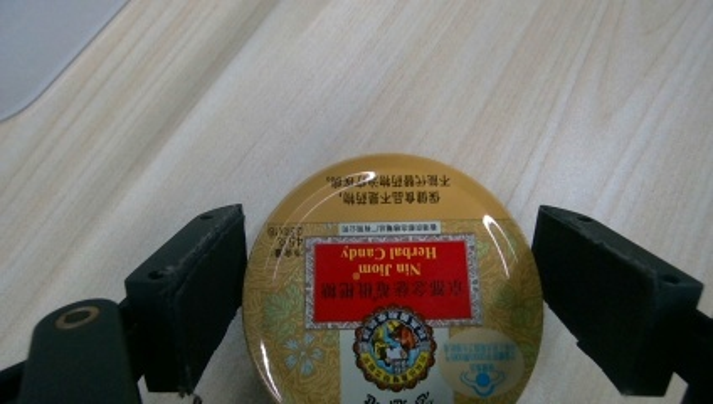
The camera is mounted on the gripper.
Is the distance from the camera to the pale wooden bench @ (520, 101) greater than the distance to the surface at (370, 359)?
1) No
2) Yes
2
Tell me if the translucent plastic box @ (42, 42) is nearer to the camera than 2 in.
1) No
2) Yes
1
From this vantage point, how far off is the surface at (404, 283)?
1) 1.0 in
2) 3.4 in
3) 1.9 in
2
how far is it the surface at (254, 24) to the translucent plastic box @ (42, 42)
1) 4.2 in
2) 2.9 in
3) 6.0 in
2
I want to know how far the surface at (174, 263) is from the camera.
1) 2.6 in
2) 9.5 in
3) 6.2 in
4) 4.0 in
1
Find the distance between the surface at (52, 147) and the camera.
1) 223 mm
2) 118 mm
2
